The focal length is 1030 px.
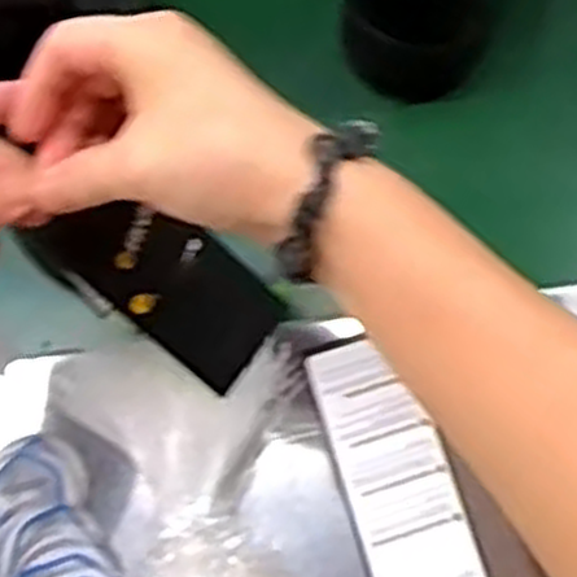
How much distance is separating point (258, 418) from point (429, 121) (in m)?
0.197

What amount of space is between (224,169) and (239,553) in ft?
0.582

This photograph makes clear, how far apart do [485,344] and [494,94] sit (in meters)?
0.278

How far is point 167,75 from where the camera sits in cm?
35.9

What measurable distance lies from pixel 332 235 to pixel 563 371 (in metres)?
0.088

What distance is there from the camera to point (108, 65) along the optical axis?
1.204 ft

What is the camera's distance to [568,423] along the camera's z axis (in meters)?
0.329

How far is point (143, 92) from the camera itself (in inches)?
14.32

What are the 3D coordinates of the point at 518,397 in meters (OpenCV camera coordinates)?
(0.075, 0.035, 0.335)

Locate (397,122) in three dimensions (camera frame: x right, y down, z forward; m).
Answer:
(0.061, -0.093, 0.566)

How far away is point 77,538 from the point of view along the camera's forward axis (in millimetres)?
490

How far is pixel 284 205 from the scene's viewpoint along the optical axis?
34.7cm

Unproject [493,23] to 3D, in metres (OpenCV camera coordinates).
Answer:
(0.117, -0.151, 0.567)

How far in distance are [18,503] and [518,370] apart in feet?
0.883

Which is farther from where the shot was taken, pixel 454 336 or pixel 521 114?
pixel 521 114

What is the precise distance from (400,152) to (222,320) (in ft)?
0.524

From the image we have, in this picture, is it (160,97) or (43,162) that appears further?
(43,162)

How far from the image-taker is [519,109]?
0.579 meters

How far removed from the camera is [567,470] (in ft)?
1.079

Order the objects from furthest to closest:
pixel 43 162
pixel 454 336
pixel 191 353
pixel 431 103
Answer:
pixel 431 103, pixel 191 353, pixel 43 162, pixel 454 336

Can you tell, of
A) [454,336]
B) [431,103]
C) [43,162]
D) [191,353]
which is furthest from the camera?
[431,103]

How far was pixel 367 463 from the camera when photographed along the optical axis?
19.37 inches

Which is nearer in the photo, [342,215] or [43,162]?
[342,215]
